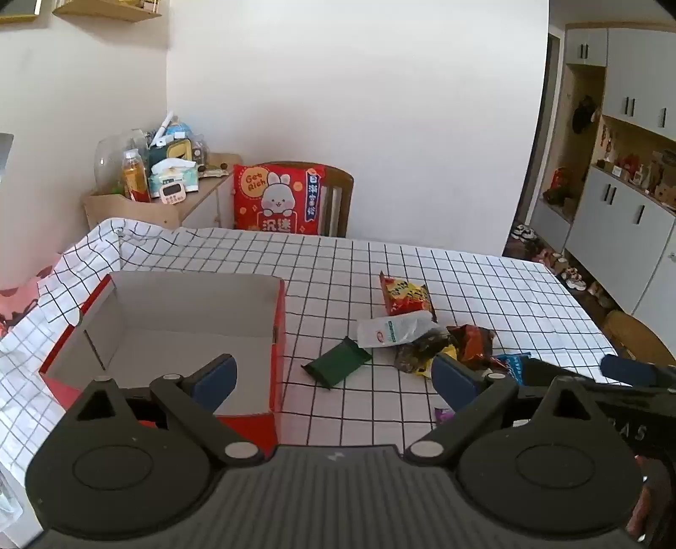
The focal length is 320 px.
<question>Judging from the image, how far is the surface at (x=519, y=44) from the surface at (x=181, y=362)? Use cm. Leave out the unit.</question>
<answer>156.9</answer>
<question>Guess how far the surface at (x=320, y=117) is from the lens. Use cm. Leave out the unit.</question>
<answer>113.4</answer>
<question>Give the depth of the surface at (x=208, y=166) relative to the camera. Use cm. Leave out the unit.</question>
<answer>112.6</answer>
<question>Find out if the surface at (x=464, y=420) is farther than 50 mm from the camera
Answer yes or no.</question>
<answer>Yes</answer>
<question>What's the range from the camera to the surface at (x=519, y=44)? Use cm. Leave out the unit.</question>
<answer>87.6</answer>
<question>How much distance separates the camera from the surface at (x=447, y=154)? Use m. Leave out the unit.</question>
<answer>1.201</answer>
